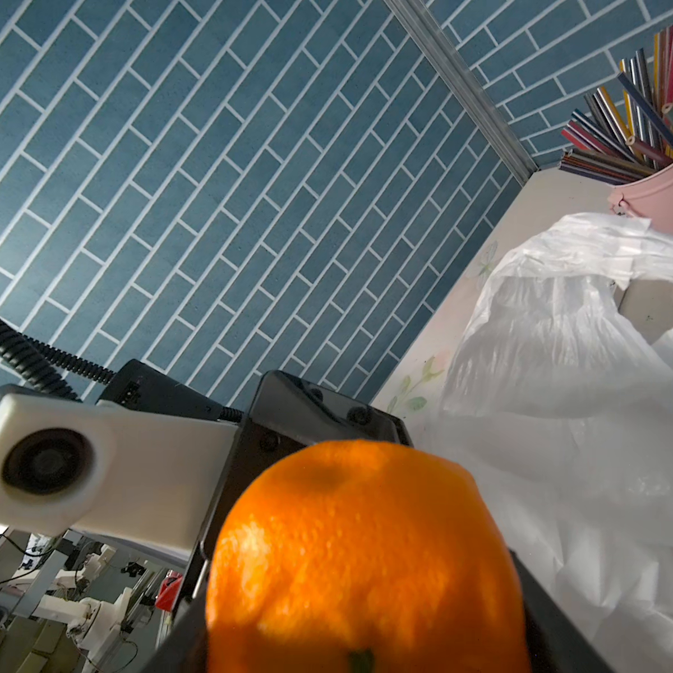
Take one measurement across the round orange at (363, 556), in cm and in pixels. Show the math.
Actual span ≈ 5.8 cm
Opposite edges: (213, 556), (510, 556)
Span in pixels = 510 - 213 = 297 px
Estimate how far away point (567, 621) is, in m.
0.072
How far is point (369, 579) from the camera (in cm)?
6.7
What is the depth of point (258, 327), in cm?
71.1
